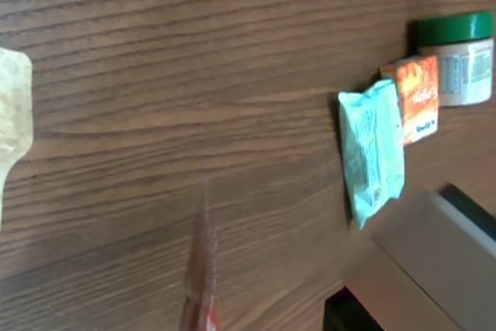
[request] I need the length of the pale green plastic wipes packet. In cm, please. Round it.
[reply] 11
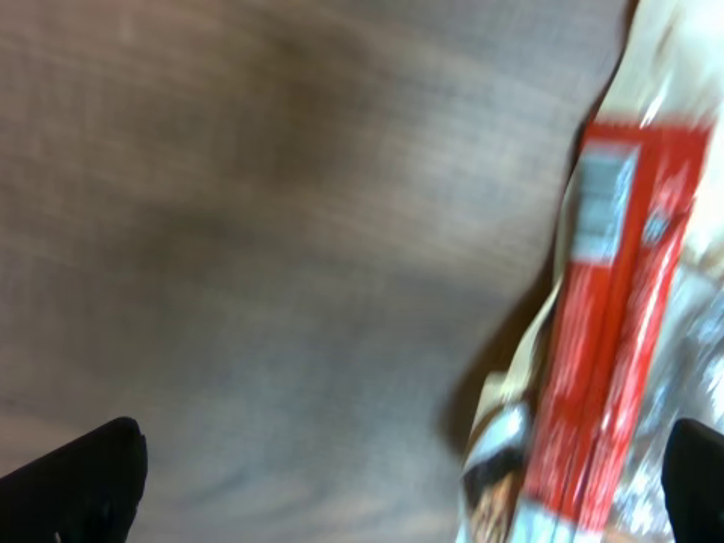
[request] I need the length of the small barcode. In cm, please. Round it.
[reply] 4
